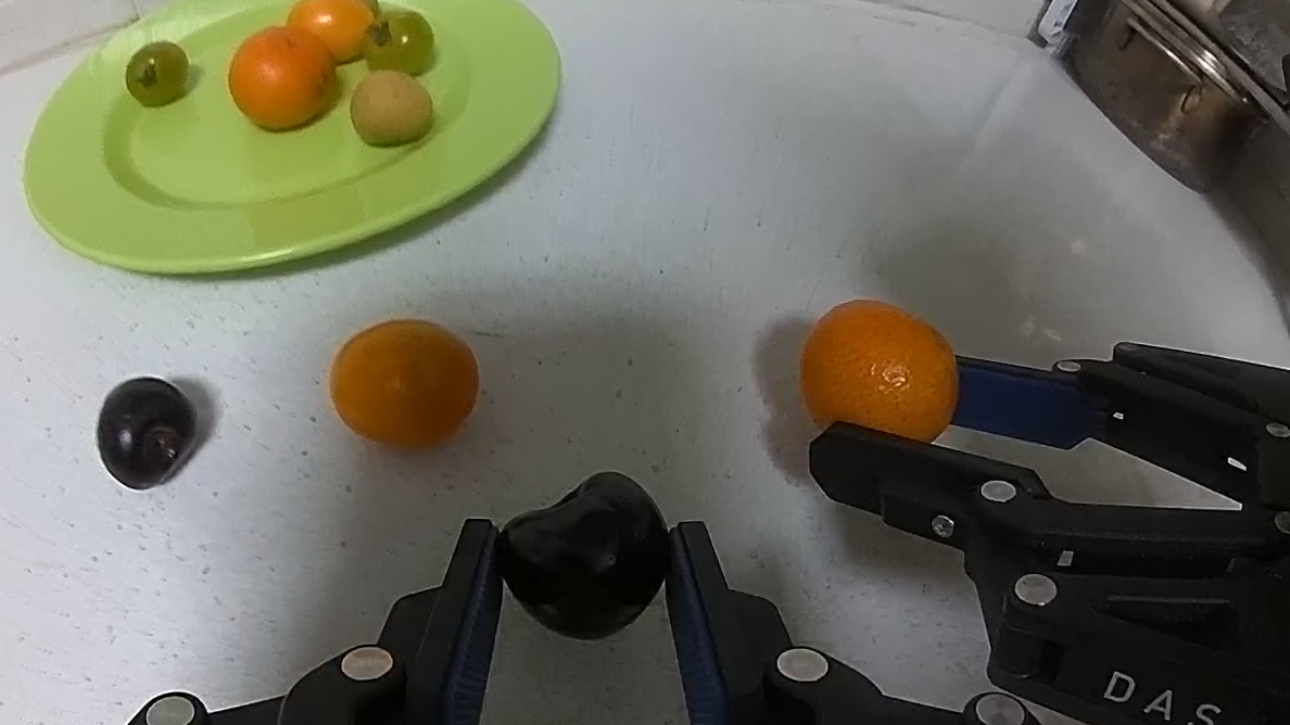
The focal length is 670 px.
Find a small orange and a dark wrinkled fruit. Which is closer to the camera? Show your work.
Small orange: at (876, 366), depth ≈ 14.5 cm
Dark wrinkled fruit: at (581, 562), depth ≈ 10.8 cm
Compare the depths: 10.8 < 14.5
Answer: dark wrinkled fruit
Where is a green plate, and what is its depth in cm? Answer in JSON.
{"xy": [177, 190], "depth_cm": 19.8}
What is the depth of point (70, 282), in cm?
17.7
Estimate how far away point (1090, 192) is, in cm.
32.0
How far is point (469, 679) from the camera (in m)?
0.084
